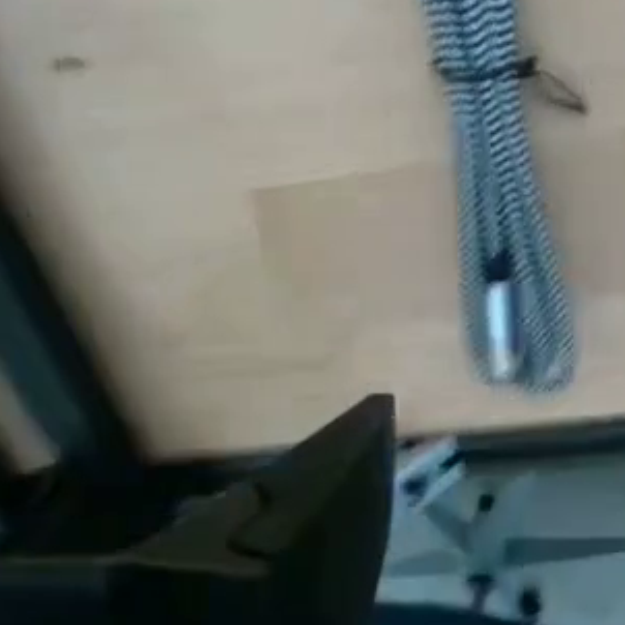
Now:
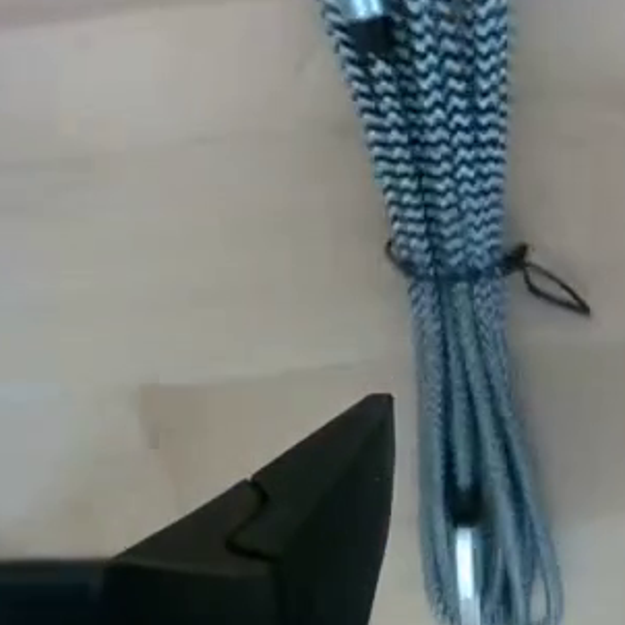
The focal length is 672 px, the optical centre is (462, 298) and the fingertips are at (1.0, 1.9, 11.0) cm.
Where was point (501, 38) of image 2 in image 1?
out of view
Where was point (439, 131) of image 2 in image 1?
out of view
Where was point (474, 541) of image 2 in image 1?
[505, 294]
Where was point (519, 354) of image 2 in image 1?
[536, 147]
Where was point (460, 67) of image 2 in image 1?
out of view
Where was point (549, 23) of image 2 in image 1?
out of view
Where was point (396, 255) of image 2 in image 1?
[438, 65]
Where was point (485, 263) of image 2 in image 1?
[504, 65]
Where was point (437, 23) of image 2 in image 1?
out of view
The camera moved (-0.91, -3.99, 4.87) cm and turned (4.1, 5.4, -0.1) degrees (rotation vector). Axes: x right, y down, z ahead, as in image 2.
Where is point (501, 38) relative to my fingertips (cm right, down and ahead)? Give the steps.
In image 1: out of view, so can't triangulate
Estimated depth ~ 10.9 cm
Right of the camera = (x - centre x) * depth / focal length = (501 - 462) * 10.9 / 672 = 0.6 cm
Down from the camera = (y - centre y) * depth / focal length = (38 - 298) * 10.9 / 672 = -4.2 cm
Offset = (right, down, depth) - fingertips = (0.6, -4.2, 10.9) - (1.0, 1.9, 11.0) = (-0.4, -6.1, -0.1) cm
Between the fingers? no
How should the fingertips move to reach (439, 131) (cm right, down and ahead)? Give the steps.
In image 1: out of view, so can't triangulate
Estimated depth ~ 11.5 cm
Right of the camera = (x - centre x) * depth / focal length = (439 - 462) * 11.5 / 672 = -0.4 cm
Down from the camera = (y - centre y) * depth / focal length = (131 - 298) * 11.5 / 672 = -2.9 cm
Offset = (right, down, depth) - fingertips = (-0.4, -2.9, 11.5) - (1.0, 1.9, 11.0) = (-1.4, -4.8, 0.5) cm
Between the fingers? no
